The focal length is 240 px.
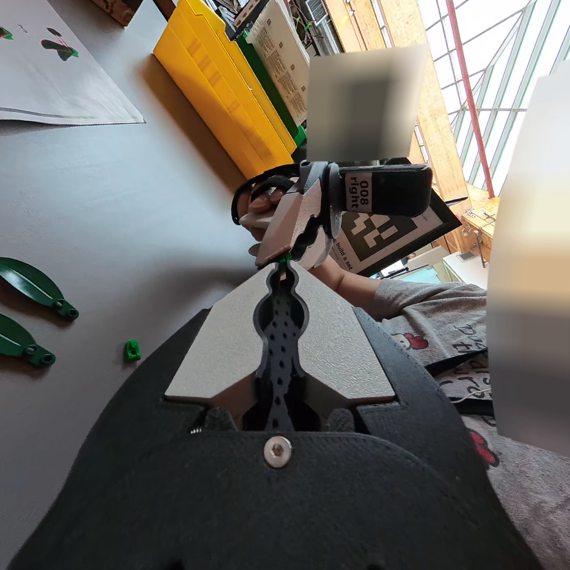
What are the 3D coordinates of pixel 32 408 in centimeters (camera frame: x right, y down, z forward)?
(-12.2, 5.9, 11.5)

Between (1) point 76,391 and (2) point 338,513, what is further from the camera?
(1) point 76,391

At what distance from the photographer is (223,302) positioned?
10.0 centimetres

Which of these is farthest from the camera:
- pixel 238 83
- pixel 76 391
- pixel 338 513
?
pixel 238 83

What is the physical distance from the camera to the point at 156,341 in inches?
7.19

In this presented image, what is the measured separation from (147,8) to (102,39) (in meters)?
0.28

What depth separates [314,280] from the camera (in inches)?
4.45

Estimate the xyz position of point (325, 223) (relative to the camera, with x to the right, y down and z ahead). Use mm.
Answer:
(40, -59, 232)

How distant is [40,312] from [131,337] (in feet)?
0.16

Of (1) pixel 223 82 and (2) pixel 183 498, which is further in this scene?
(1) pixel 223 82

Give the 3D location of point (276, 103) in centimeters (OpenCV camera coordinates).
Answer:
(-2.4, -52.7, 69.5)

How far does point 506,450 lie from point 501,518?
0.767ft

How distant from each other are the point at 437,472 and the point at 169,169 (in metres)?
0.35

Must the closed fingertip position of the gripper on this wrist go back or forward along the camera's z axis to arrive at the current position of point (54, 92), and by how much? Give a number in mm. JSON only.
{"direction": "forward", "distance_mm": 52}

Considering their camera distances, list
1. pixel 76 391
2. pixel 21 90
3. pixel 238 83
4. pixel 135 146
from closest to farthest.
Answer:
pixel 76 391 → pixel 21 90 → pixel 135 146 → pixel 238 83

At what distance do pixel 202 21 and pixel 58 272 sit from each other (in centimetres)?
44.2

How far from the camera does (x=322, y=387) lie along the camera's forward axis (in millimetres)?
67

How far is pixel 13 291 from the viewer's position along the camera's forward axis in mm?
128

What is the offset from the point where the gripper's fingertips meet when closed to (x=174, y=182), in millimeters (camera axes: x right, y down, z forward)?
(-135, -112, 141)

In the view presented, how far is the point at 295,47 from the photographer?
0.62 metres

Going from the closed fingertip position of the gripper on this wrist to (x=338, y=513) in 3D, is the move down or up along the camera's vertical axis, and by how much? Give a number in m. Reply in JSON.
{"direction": "down", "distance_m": 0.055}

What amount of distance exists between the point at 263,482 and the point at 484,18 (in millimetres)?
7789

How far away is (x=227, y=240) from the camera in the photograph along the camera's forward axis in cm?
33.7

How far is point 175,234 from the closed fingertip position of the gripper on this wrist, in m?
0.16

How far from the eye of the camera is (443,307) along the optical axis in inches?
13.88

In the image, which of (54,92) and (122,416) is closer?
(122,416)

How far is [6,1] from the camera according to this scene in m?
0.20
